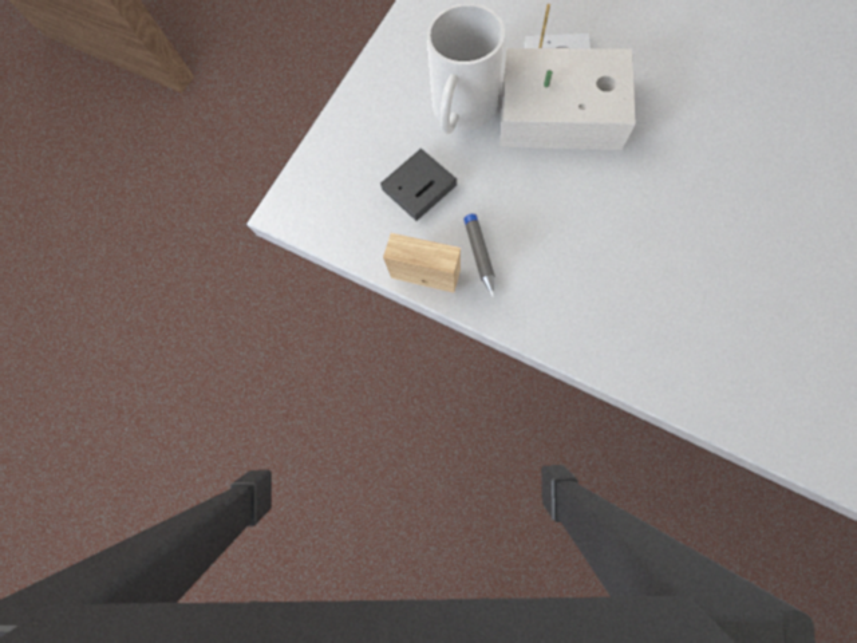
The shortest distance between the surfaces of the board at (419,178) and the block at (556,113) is 6.8 centimetres.
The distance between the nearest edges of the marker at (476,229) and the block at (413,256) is 1.6 centimetres.
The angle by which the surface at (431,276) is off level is 90°.
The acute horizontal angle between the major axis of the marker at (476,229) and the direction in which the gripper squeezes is 78°.
